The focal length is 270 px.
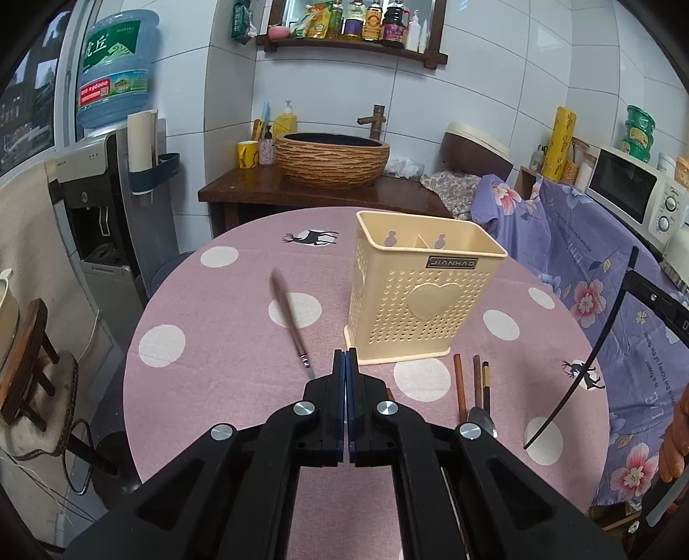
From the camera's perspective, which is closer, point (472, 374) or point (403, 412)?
point (403, 412)

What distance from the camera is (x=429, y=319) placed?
26.2 cm

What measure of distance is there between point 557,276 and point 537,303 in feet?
1.632

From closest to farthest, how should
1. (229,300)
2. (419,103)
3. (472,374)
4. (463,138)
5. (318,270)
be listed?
(472,374) → (229,300) → (318,270) → (463,138) → (419,103)

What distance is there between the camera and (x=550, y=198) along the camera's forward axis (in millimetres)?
788

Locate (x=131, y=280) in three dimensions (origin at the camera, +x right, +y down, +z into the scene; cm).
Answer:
(-66.5, -2.7, 62.4)

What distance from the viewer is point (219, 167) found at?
0.788 metres

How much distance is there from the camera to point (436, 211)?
0.735m

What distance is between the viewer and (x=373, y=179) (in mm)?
798

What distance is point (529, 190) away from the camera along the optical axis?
0.966 metres

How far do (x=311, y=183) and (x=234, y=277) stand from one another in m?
0.468

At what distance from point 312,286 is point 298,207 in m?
0.398

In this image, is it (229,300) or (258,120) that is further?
(258,120)

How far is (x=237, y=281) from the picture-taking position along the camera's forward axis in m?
0.380

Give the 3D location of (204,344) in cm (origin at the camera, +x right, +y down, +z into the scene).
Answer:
(-16.9, 6.7, 28.2)

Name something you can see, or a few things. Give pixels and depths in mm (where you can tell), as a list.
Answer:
- brown-handled utensil [289, 316]: 338 mm
- woven basin [331, 159]: 663 mm
- water dispenser [103, 202]
- metal spoon [482, 420]
- stool [30, 366]
- cream perforated utensil holder [424, 297]: 235 mm

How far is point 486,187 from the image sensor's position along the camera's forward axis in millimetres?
694

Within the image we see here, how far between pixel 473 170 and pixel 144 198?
3.597 ft
